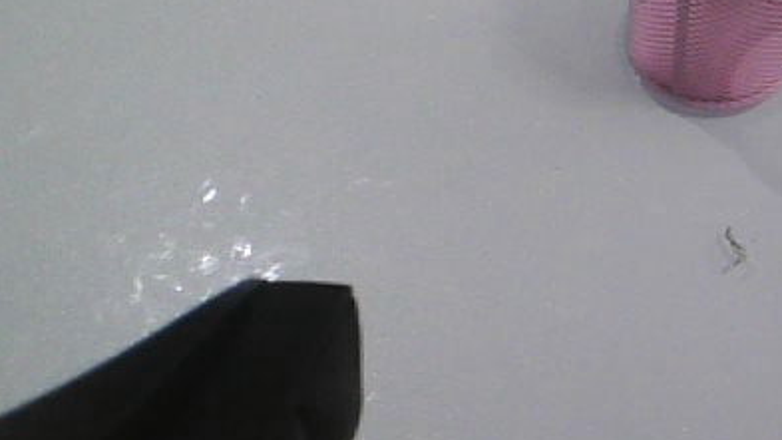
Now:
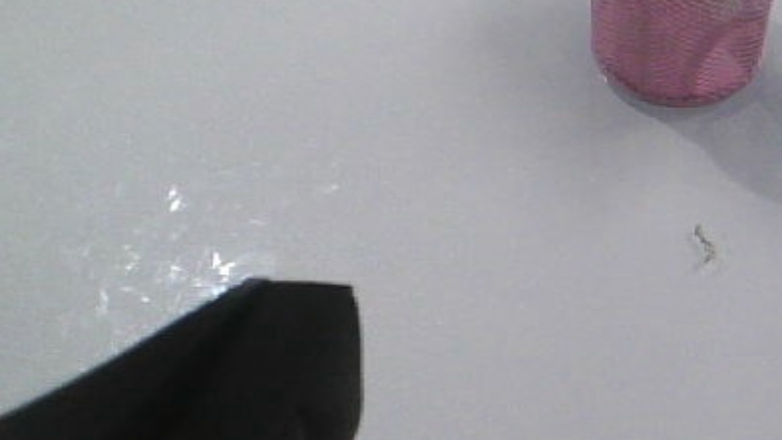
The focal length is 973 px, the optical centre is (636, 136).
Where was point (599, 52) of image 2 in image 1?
[634, 53]
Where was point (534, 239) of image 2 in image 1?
[564, 238]
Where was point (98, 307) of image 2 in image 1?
[132, 294]
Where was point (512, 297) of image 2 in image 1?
[542, 294]
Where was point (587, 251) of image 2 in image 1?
[618, 251]
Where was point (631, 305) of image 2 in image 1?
[660, 306]
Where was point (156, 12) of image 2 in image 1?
[195, 3]
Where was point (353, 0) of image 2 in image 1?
out of view
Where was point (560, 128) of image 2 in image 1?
[592, 127]
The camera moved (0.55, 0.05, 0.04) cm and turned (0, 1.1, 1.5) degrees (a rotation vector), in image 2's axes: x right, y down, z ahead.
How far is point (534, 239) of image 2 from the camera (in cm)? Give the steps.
Same point in image 1: (564, 238)
Lens distortion: small
Without the rotation = (564, 238) rotated by (0, -1.1, -1.5) degrees = (548, 240)
Parallax in x = 548 - 534 = 14 px
Pixels from centre = 548 - 636 = -88 px
Depth = (focal length * move right - pixels from centre * move ahead) / parallax = (973 * 0.55 - (-88) * 0.04) / 14 = (535.15 - (-3.52)) / 14 = 538.67 / 14 = 38.5 cm
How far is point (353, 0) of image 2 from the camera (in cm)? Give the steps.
Same point in image 1: out of view, so can't triangulate
Depth by eye ~ 46.4 cm
